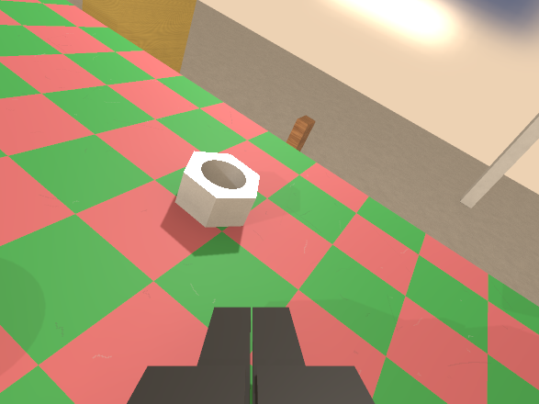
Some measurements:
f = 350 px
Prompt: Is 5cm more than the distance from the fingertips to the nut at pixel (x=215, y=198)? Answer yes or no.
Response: no

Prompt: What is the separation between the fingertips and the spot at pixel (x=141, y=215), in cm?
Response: That's about 8.0cm.

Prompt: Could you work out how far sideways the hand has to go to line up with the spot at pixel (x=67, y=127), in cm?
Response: My estimate is 10.6cm to the left.

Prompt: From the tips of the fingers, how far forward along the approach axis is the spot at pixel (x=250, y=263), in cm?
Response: That'd be 4.5cm.

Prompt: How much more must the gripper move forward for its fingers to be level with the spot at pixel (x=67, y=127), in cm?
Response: Roughly 8.1cm.

